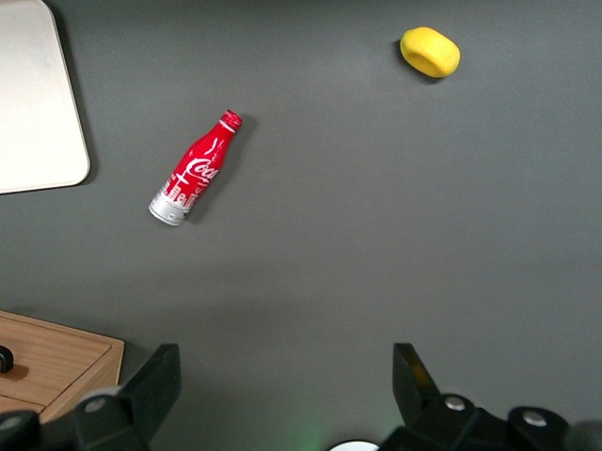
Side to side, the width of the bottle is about 53 millimeters.
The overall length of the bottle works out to 199 millimeters.
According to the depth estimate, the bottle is 539 millimeters from the camera.
